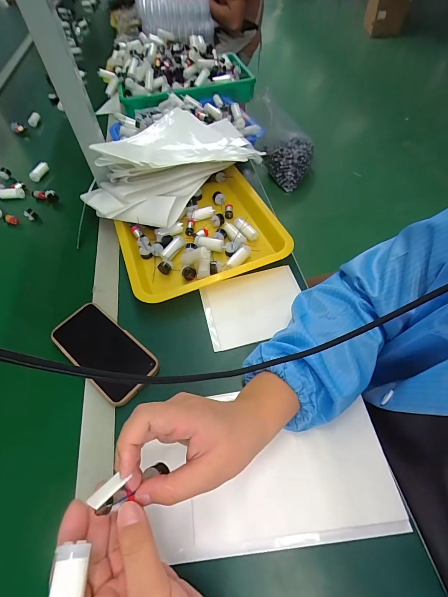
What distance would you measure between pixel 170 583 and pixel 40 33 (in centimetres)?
66.7

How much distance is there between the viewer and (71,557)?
0.19 meters

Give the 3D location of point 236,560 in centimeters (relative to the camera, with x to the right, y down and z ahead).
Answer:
(1.1, 24.5, 28.2)

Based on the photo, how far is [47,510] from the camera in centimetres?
46.7

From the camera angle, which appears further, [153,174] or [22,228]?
[22,228]

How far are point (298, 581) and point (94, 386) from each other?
296mm

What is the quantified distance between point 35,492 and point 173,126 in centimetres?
69.7

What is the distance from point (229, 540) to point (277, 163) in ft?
6.22

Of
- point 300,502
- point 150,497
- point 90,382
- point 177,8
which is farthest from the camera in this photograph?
point 177,8

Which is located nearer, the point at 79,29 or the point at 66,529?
the point at 66,529

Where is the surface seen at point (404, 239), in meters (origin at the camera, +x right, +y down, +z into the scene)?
(0.193, -0.064, 0.323)

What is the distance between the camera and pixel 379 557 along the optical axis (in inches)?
10.85

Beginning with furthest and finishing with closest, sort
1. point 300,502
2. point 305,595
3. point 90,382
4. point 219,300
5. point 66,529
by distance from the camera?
point 219,300 > point 90,382 > point 300,502 > point 305,595 > point 66,529

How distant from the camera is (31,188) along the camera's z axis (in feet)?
2.40

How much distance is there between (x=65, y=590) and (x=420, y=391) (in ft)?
1.00

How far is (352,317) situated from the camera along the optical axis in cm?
34.1

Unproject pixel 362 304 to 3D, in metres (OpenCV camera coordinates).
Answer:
(0.157, 0.007, 0.339)

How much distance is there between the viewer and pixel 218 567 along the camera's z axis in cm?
27.9

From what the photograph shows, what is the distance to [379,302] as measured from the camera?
0.33 metres

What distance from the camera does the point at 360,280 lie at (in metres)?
0.35

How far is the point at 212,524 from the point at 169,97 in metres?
0.89

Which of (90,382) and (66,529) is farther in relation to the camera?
(90,382)

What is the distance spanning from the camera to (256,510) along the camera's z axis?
1.023ft
